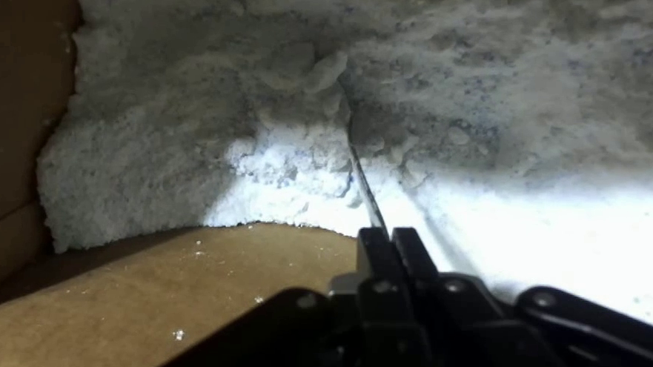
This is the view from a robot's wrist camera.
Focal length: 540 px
Prompt: Compare pixel (560, 1) with the white powder near (170, 150): which one is closer to the camera?
A: the white powder near (170, 150)
B: pixel (560, 1)
Response: B

Prompt: How far off is the thin handle near (365, 184) from pixel (537, 170)?
A: 0.08 metres
B: 0.17 metres
Response: A

Prompt: Which is the closer of the two, pixel (599, 54) or the thin handle near (365, 184)?
A: the thin handle near (365, 184)
B: pixel (599, 54)
Response: B

Prompt: How far off is pixel (307, 194) from whoever took this picture?
A: 0.12 metres
B: 0.29 metres
C: 0.18 metres
D: 0.07 metres
Response: B

Prompt: Give me the depth of pixel (221, 294).
A: 0.13 metres
B: 0.23 metres
Response: B

